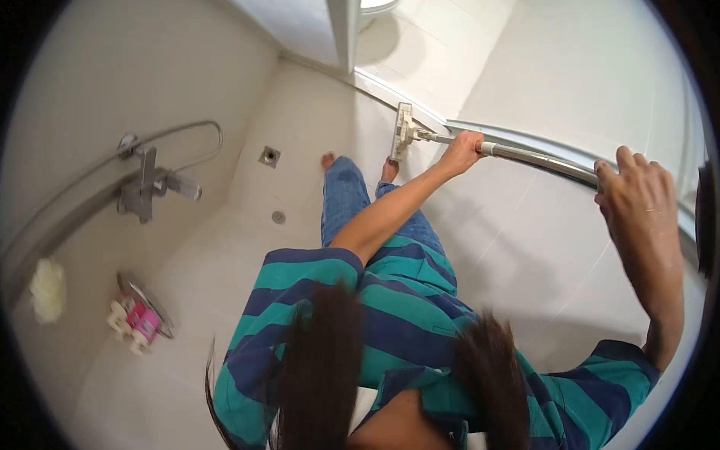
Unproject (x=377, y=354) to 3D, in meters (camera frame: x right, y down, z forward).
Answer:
(0.015, 0.109, 0.176)

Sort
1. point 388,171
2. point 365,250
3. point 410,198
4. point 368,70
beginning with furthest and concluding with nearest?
point 388,171
point 368,70
point 410,198
point 365,250

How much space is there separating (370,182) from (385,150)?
19.1cm

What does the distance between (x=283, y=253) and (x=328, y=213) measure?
299 mm

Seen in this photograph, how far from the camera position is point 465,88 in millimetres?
936

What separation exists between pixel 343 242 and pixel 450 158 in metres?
0.244

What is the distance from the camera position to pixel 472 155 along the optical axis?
38.5cm

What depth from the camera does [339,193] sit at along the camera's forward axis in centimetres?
59.9

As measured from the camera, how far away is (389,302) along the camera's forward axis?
0.737 ft

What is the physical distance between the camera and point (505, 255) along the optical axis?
519mm

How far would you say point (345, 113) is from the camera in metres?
1.035

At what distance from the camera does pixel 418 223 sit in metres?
0.592

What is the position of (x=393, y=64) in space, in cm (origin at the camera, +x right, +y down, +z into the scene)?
(15.9, -74.5, 89.9)

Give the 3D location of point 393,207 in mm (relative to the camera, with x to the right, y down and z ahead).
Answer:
(49, -25, 334)

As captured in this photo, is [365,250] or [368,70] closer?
[365,250]

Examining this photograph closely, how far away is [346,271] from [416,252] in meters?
0.200

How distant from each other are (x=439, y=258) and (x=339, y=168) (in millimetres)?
392

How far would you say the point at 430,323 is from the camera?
210mm

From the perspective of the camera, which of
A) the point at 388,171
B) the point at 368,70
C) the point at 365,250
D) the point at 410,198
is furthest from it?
the point at 388,171

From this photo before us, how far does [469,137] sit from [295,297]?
38.7 cm

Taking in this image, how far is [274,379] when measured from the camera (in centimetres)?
12.9
